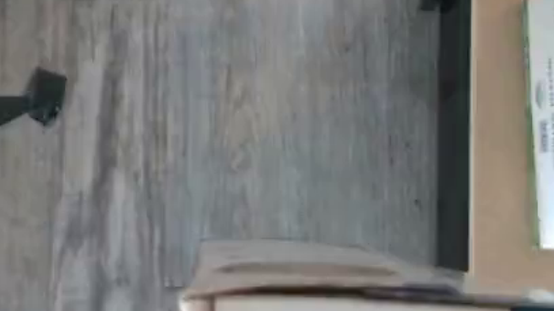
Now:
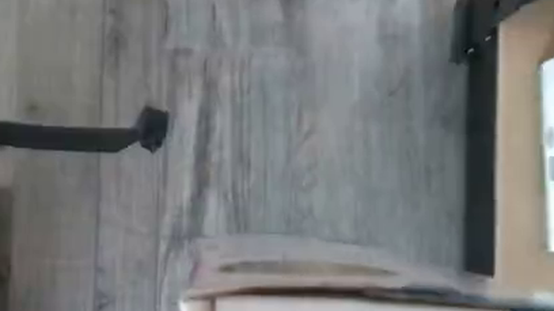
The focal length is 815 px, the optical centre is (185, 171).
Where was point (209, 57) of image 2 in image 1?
[117, 6]
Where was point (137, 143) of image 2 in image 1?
[27, 114]
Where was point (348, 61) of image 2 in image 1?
[290, 10]
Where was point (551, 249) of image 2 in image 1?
[543, 245]
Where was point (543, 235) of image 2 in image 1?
[533, 227]
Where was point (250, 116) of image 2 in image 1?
[168, 79]
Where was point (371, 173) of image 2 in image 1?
[319, 149]
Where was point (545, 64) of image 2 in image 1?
out of view
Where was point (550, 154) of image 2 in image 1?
[539, 116]
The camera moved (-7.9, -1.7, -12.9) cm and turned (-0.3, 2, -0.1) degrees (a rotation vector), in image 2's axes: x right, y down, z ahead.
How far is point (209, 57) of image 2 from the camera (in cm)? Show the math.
Same point in image 1: (117, 6)
Lens distortion: small
Corrected for the turn = (117, 6) rotated by (0.3, -2, 0.1) degrees = (88, 1)
Disparity in x = 88 - 209 = -121 px
Pixels from centre = 88 - 185 = -97 px
Depth = (focal length × move right - pixels from centre × move ahead) / disparity = (815 × (-7.9) - (-97) × (-12.9)) / (-121) = (-6438.5 - 1251.3) / (-121) = -7689.8 / (-121) = 63.6 cm
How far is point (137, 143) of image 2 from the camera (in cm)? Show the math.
Same point in image 1: (27, 114)
Lens distortion: small
Corrected for the turn = (27, 114) rotated by (0.3, -2, 0.1) degrees = (-3, 109)
Disparity in x = -3 - 137 = -140 px
Pixels from centre = -3 - 185 = -188 px
Depth = (focal length × move right - pixels from centre × move ahead) / disparity = (815 × (-7.9) - (-188) × (-12.9)) / (-140) = (-6438.5 - 2425.2) / (-140) = -8863.7 / (-140) = 63.3 cm
